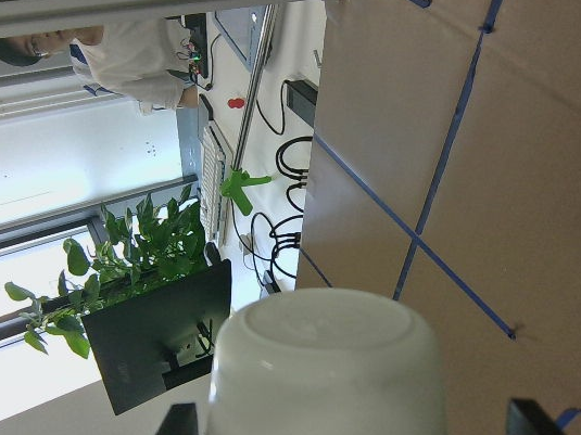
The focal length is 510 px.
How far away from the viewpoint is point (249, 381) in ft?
0.383

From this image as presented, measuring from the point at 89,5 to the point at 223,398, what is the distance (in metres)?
0.443

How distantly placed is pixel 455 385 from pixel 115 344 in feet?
2.412

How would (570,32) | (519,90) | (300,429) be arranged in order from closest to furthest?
(300,429) < (570,32) < (519,90)

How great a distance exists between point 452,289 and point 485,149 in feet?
0.588

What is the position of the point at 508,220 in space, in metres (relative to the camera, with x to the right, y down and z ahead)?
(0.206, 0.003, 0.469)

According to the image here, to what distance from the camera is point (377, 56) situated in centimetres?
57.0

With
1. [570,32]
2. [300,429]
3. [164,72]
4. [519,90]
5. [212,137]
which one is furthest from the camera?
[164,72]

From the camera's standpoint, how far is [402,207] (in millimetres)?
611

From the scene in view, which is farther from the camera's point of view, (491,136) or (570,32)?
(491,136)

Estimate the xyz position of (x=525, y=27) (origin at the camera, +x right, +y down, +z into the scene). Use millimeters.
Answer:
(188, -152, 400)

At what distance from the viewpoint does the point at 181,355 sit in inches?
48.91

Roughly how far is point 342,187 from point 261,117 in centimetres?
40.4

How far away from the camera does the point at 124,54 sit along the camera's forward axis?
1520 millimetres

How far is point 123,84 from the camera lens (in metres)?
1.599

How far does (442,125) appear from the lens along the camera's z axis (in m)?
0.511

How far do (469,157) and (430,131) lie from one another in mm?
57

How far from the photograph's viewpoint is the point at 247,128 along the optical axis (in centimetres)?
96.5

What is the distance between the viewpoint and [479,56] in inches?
17.64

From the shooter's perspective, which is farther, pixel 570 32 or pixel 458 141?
pixel 458 141

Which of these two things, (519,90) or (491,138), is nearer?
(519,90)

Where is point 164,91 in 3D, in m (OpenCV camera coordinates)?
(-0.409, -0.410, 1.673)

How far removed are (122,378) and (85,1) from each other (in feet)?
3.066
